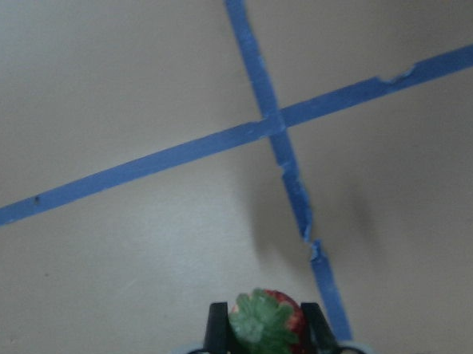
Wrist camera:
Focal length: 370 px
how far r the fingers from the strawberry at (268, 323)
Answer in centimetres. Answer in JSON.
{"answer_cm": 2.8}
